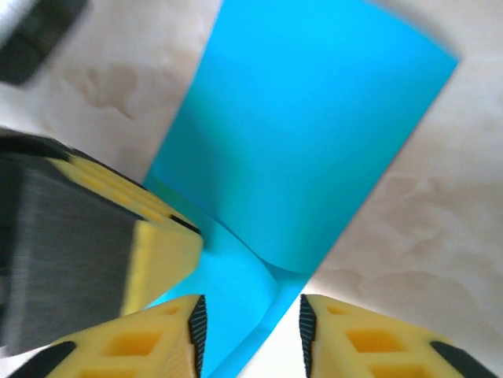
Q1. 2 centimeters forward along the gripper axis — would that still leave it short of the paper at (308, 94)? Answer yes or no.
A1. Yes.

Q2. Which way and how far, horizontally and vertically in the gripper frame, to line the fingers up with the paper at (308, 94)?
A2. 0.9 inches to the right / 2.1 inches up.

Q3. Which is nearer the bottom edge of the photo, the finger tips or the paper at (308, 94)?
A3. The finger tips.

